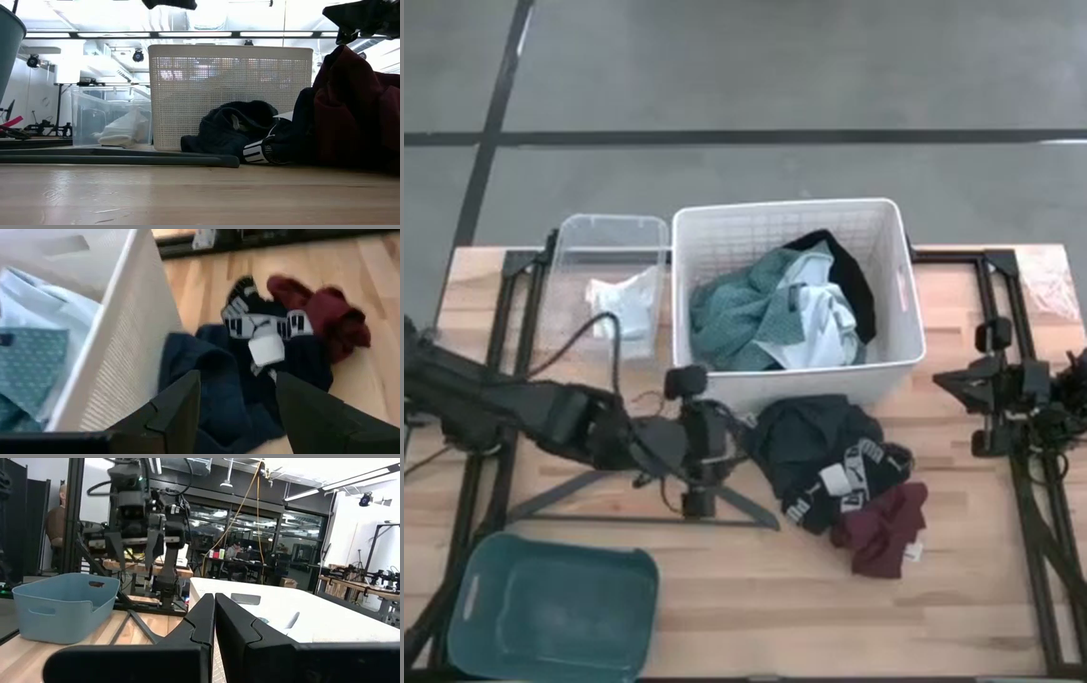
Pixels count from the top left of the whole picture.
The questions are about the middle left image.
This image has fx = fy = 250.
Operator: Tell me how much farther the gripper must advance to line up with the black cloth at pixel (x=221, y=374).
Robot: Approximately 190 millimeters
